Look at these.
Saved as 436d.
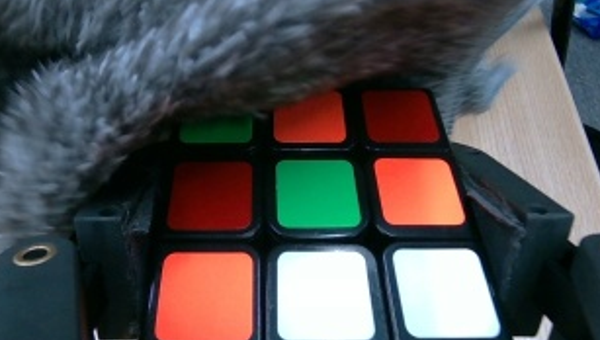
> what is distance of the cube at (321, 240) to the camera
8.0 cm.
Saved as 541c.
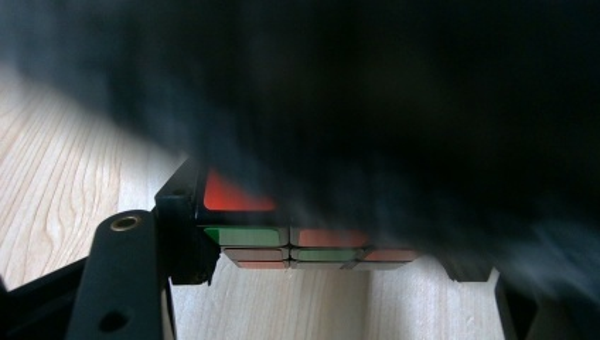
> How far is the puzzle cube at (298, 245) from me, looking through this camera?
8.0 cm.
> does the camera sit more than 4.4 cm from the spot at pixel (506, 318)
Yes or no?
Yes.
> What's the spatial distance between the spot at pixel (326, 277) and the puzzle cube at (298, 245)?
6.8 cm.
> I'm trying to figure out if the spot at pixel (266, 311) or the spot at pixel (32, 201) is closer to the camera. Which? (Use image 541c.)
The spot at pixel (266, 311).
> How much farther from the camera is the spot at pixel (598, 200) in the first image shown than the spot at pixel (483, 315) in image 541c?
7.3 cm.
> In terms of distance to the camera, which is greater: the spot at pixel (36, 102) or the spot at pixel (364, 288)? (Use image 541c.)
The spot at pixel (36, 102).
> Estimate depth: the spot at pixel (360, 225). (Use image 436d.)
8.1 cm.
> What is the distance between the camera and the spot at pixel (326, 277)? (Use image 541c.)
14.0 cm.
